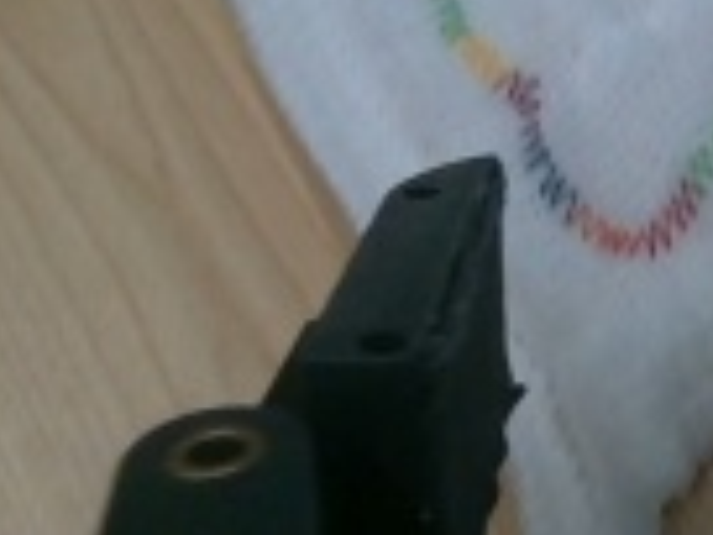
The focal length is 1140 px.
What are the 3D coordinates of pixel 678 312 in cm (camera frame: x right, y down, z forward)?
(4.0, 0.6, 13.9)

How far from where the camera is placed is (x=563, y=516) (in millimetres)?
132

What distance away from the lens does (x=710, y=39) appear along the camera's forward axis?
154 mm

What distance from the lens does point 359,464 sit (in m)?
0.07

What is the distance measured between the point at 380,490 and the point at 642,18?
10.4 cm

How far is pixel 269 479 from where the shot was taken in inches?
2.70

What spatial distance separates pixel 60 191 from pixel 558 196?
0.216 feet

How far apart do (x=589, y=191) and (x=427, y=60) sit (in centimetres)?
3.1

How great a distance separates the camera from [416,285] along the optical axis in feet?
0.27

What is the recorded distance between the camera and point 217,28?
0.17 m

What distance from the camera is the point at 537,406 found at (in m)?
0.14

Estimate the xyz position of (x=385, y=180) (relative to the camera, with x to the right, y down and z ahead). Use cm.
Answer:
(0.4, -1.2, 15.4)

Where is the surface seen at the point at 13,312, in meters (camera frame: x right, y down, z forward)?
(-0.041, 0.005, 0.157)

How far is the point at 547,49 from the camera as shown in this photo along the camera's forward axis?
0.520 feet

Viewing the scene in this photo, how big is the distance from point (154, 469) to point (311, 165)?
0.09 m

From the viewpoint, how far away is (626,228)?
14.5 cm

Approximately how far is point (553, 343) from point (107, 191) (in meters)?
0.06
